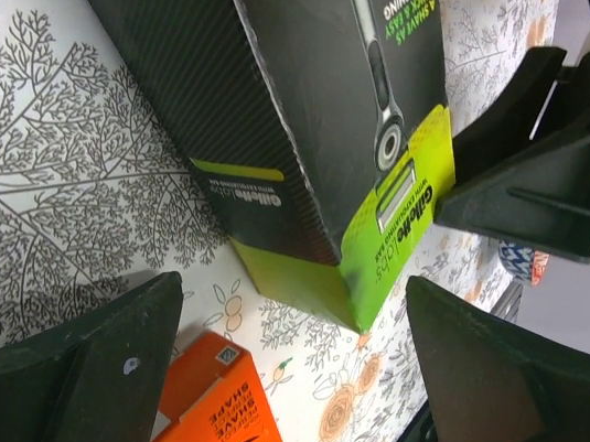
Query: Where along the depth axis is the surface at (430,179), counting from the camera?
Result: 0.192 m
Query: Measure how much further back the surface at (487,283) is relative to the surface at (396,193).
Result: 0.380 m
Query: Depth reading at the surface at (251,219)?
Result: 0.146 m
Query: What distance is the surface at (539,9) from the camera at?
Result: 0.477 m
